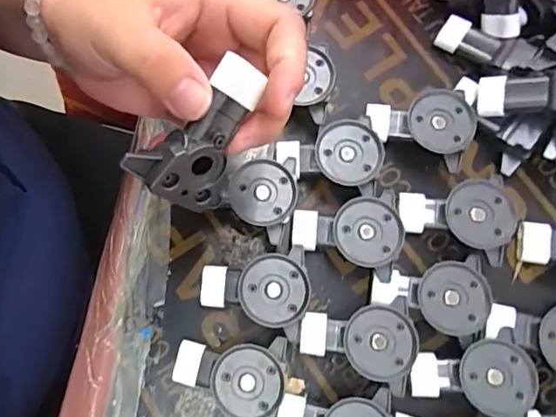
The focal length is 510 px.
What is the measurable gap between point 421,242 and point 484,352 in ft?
0.254

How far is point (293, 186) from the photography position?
1.090ft

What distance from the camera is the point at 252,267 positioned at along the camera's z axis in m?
0.318

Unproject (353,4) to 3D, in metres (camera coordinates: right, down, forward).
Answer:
(0.054, -0.154, 0.391)

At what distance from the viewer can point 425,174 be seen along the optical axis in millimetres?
372

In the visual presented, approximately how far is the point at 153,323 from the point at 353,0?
27.8 centimetres

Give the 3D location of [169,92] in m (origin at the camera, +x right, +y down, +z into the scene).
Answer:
(-0.045, -0.047, 0.201)

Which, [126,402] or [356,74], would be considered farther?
[356,74]

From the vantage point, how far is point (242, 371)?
1.002 ft

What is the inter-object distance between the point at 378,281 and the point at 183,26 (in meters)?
0.203

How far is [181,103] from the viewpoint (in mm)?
204

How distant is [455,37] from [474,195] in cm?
11.8

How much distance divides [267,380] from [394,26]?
10.62 inches

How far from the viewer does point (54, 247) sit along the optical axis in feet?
1.194

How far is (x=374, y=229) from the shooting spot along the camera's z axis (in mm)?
335

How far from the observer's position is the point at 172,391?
32.2 cm

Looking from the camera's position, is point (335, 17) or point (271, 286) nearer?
point (271, 286)

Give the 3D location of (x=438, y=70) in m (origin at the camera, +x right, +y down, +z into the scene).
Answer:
(0.113, -0.101, 0.387)

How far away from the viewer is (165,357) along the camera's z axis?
12.85 inches

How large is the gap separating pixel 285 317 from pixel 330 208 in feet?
0.281
